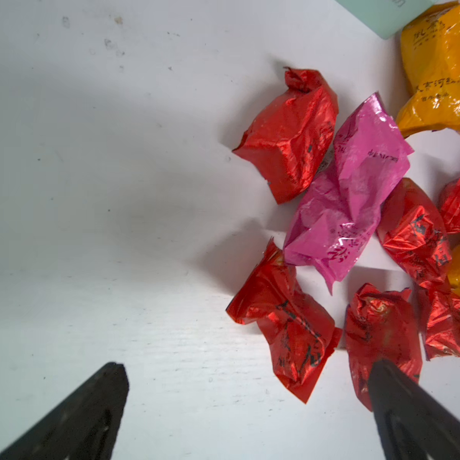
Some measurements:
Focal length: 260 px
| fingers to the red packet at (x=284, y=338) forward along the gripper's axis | 2.0 inches |
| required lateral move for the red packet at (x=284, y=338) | Right |
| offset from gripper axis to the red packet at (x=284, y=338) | 0.8 inches to the right / 1.7 inches down |
